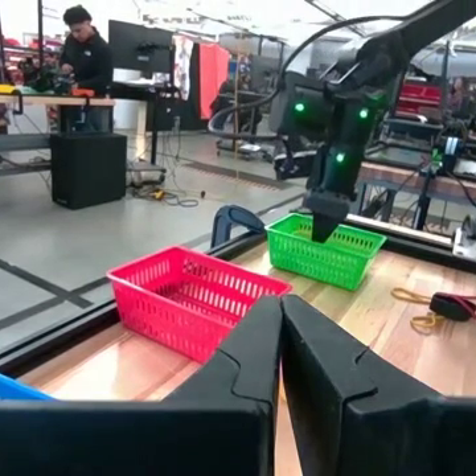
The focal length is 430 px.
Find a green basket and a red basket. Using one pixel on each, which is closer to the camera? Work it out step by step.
Green basket: at (333, 262), depth: about 56.8 cm
Red basket: at (171, 283), depth: about 48.2 cm
Depths: 48.2 < 56.8
Answer: red basket
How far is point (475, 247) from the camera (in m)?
0.742
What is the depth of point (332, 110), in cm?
51.8
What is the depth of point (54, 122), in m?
3.742
